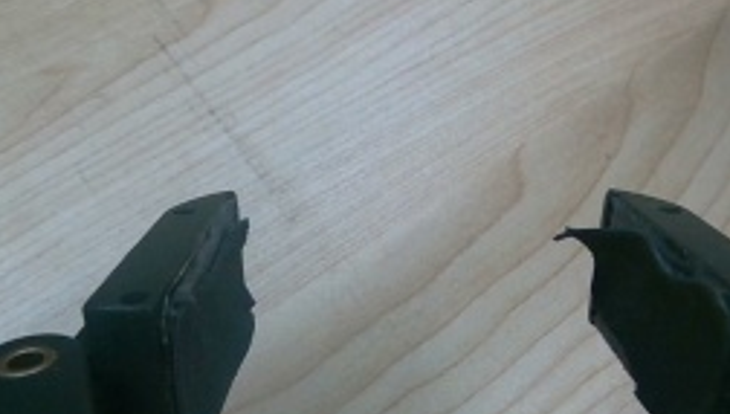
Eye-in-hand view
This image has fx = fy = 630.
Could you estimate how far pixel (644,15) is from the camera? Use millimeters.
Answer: About 224 millimeters.
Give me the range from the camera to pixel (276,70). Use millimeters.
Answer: It's about 194 millimeters away.
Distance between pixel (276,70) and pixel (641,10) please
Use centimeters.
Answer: Somewhere around 13.1 centimeters.
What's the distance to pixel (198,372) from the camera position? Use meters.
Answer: Looks like 0.082 meters.
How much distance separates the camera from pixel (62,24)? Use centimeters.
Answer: Close to 19.1 centimeters.
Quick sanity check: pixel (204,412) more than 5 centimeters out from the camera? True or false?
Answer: true
